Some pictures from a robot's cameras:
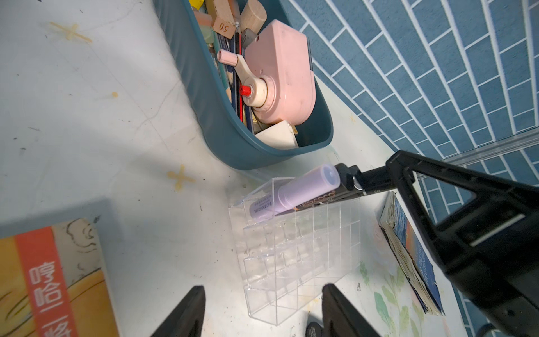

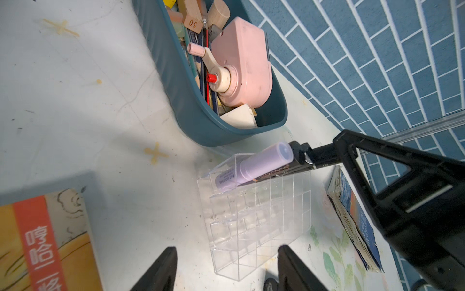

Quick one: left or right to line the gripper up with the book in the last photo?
Right.
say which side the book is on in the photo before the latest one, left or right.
Right.
